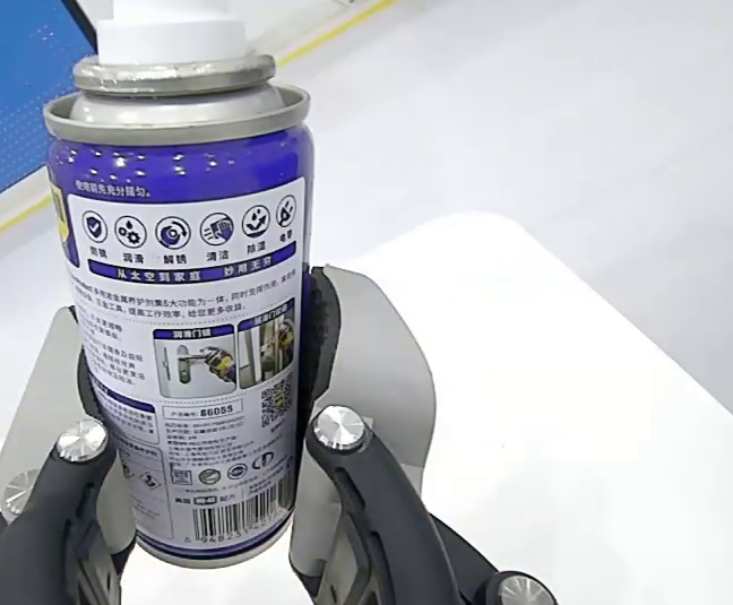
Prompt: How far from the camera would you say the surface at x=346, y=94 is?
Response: It's 205.8 centimeters away.

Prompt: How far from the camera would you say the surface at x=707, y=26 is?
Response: It's 159.3 centimeters away.

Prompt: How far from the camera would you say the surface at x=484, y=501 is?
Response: It's 28.0 centimeters away.

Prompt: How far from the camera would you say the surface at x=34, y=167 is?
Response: It's 243.0 centimeters away.

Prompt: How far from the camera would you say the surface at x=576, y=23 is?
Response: It's 184.0 centimeters away.

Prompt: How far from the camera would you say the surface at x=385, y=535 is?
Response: It's 7.4 centimeters away.

